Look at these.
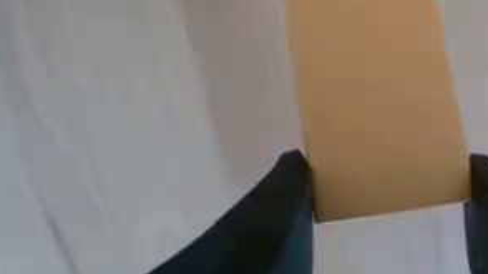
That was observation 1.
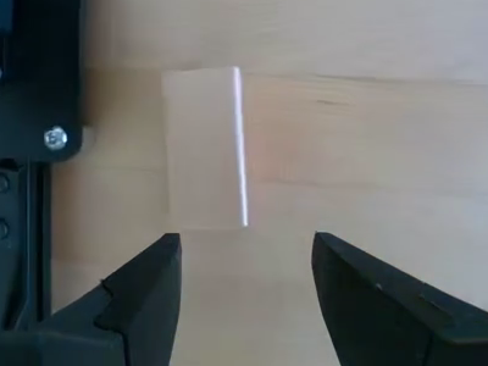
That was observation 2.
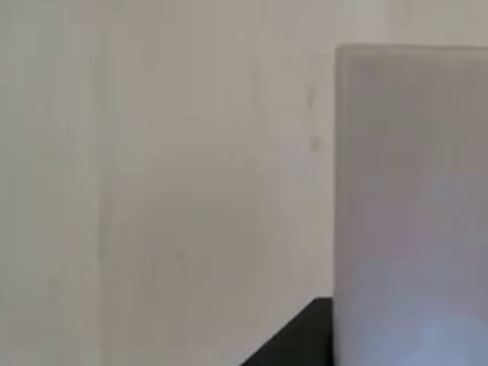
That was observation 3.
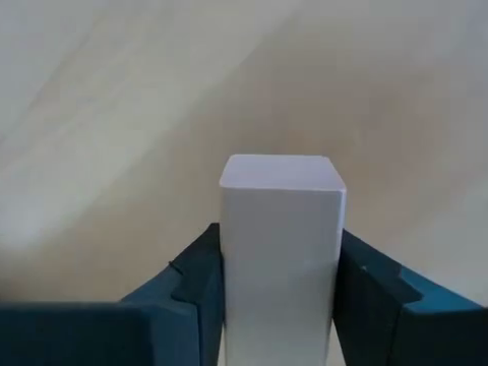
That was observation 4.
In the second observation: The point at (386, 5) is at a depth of 174 mm.
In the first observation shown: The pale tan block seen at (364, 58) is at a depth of 101 mm.
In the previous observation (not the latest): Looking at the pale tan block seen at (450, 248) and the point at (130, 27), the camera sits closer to the pale tan block seen at (450, 248).
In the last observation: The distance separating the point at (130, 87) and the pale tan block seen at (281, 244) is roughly 95 mm.
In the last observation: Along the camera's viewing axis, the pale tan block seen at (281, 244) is 80 mm out.
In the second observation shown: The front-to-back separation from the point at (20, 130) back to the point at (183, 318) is 35 mm.
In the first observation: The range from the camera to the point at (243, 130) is 218 mm.
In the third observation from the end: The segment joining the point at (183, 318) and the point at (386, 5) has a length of 171 mm.
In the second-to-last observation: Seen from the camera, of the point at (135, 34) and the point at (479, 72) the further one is the point at (135, 34).
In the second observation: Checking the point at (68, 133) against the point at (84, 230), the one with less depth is the point at (68, 133).
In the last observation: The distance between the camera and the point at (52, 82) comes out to 138 mm.
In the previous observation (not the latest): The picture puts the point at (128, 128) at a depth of 188 mm.
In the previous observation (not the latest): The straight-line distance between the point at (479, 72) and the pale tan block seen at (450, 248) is 21 mm.
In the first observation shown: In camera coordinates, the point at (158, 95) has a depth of 206 mm.
